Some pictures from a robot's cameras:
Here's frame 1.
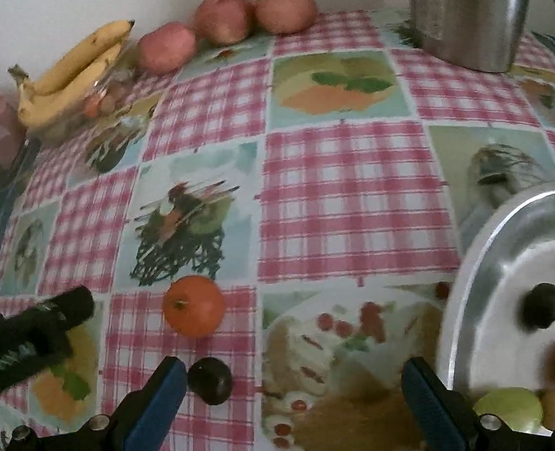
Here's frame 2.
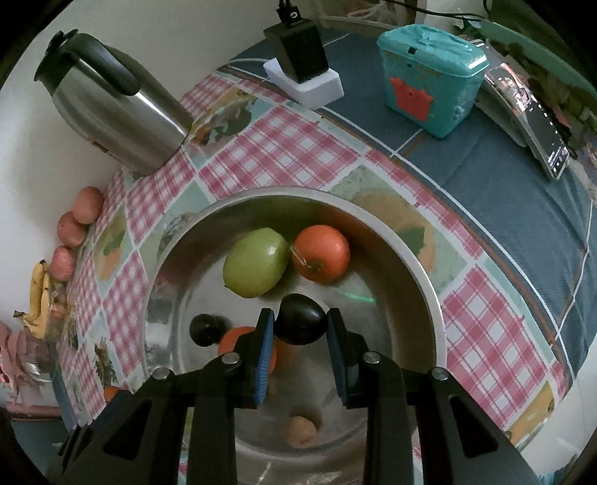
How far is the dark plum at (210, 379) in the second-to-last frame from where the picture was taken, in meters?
0.14
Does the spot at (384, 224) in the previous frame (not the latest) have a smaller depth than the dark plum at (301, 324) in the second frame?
No
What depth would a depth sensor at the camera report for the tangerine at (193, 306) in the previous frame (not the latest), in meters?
0.16
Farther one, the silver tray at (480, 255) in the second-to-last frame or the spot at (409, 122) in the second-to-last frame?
spot at (409, 122) in the second-to-last frame
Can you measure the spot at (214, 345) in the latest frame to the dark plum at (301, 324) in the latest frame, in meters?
0.11
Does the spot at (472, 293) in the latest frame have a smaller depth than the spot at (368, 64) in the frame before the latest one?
Yes
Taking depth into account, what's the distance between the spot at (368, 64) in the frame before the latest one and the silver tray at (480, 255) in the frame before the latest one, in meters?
0.22
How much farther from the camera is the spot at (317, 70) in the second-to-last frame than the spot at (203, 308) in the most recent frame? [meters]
0.08
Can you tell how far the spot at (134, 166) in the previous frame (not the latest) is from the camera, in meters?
0.27
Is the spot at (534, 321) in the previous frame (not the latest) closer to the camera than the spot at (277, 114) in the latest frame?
Yes
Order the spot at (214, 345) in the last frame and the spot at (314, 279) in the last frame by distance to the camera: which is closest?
spot at (314, 279) in the last frame
